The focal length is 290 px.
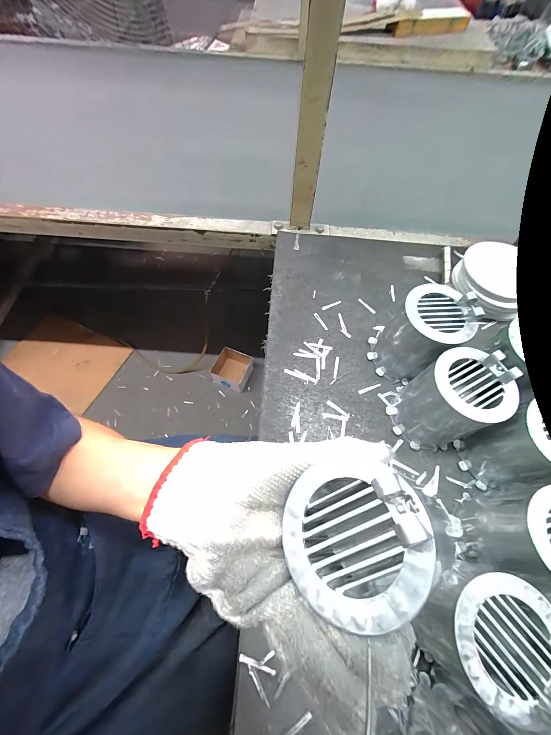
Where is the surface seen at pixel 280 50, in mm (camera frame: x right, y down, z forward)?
(17, -1056, 969)

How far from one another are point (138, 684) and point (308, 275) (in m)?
0.605

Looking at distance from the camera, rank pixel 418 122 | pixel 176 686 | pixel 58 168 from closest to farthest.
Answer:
1. pixel 176 686
2. pixel 418 122
3. pixel 58 168

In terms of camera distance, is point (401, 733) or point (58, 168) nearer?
point (401, 733)

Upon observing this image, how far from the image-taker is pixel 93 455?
0.254 metres

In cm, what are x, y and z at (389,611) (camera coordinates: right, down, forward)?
(5.6, 12.0, 14.3)

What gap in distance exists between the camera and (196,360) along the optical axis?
1289 mm

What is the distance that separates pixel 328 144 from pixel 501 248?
0.700 m

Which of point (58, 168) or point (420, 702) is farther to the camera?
point (58, 168)

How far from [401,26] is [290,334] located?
3.997ft

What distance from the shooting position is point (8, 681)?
7.54 inches

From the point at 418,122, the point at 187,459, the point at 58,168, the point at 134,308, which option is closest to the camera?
the point at 187,459

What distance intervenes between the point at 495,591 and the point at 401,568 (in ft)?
0.507

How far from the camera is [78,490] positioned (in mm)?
240

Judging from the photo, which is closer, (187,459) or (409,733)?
(187,459)

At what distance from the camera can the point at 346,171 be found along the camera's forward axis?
100.0cm

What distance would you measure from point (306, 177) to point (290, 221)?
0.086m

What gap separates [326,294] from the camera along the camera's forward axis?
0.499 m

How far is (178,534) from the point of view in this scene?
0.579ft

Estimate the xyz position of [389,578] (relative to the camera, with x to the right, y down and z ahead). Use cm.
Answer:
(5.9, 10.8, 14.9)

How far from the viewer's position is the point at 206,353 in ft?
4.313

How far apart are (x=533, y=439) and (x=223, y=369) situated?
104.3 centimetres

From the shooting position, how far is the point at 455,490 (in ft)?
1.199
